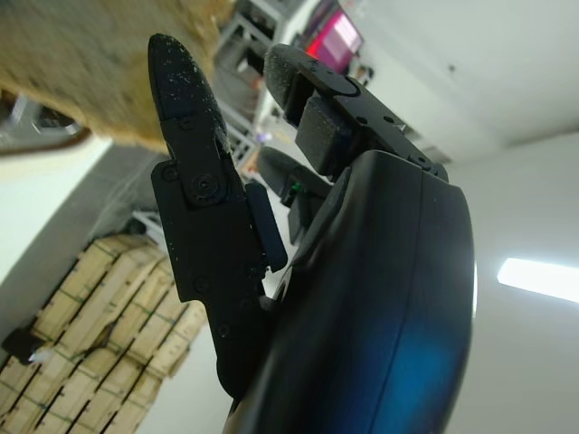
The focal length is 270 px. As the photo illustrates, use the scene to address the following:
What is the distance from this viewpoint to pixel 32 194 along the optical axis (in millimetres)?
402

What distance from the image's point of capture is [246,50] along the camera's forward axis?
2.725m

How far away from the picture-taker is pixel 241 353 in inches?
2.66

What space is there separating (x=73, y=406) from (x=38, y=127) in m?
3.758

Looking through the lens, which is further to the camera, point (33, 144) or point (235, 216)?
point (33, 144)

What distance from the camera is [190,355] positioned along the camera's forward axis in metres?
3.045

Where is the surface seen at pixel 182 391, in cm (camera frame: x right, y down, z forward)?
(-108.7, 194.3, 297.2)

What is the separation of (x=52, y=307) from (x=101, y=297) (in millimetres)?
423

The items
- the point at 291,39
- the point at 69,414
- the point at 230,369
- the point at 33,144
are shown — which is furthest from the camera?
the point at 69,414

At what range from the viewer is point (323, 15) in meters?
1.488

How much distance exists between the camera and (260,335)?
6.8cm

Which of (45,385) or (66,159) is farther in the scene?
(45,385)

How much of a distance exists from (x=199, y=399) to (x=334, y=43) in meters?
3.560

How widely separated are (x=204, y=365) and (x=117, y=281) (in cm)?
133.1

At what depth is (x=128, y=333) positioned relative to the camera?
2.933 metres

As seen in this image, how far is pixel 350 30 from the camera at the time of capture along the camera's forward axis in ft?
5.309

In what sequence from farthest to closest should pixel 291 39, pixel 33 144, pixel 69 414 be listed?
pixel 69 414 → pixel 291 39 → pixel 33 144

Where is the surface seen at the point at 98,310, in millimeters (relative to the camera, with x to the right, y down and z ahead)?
(-1816, 960, 2685)

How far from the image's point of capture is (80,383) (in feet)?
8.865

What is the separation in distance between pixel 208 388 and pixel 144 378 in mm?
689

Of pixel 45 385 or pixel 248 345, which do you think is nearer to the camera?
pixel 248 345

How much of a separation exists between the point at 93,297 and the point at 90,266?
0.319m

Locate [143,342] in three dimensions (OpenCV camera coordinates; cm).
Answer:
(-149.3, 139.0, 293.7)
